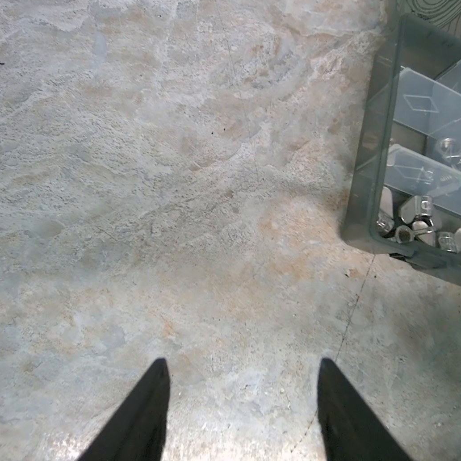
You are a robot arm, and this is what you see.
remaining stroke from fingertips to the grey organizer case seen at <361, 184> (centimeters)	15.8
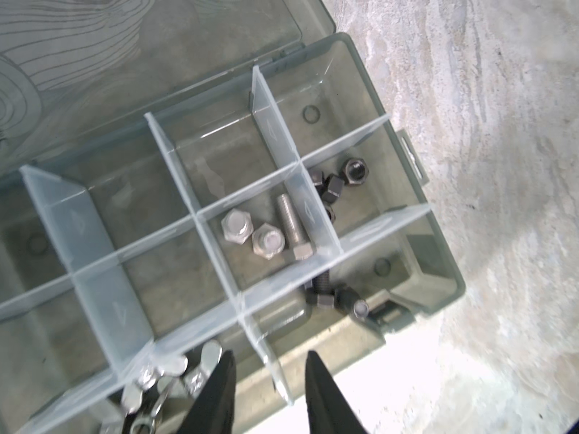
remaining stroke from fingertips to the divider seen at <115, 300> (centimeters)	6.4
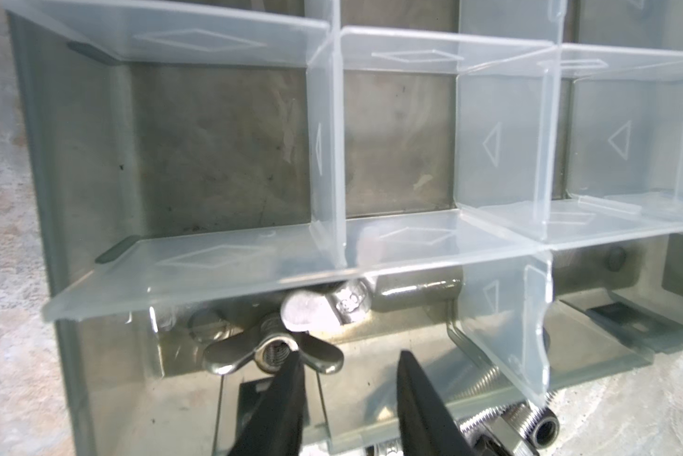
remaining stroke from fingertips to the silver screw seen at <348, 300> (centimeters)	3.9
